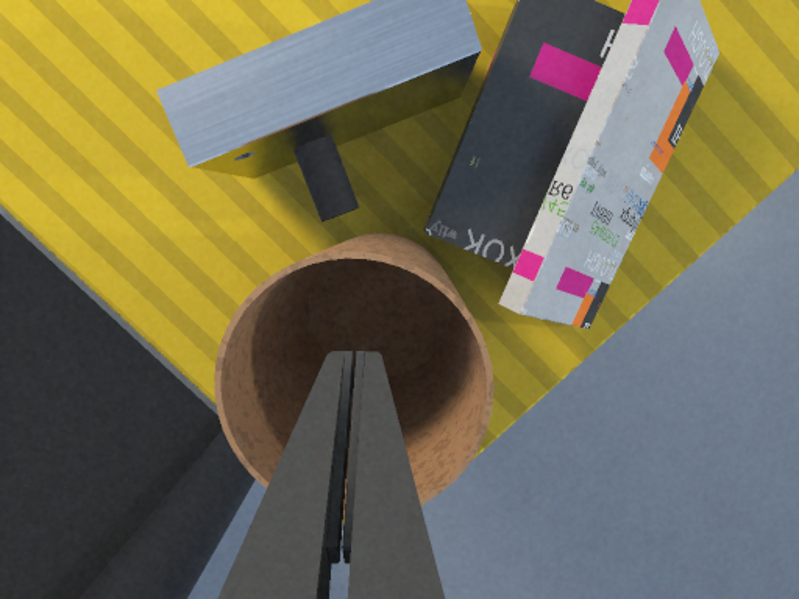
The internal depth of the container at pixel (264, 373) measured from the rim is 0.137 metres.
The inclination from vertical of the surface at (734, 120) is 90 degrees.
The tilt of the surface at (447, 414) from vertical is 0 degrees.
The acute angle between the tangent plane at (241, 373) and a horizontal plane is 90 degrees.
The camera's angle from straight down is 10 degrees.
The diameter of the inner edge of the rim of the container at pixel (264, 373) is 0.080 metres.
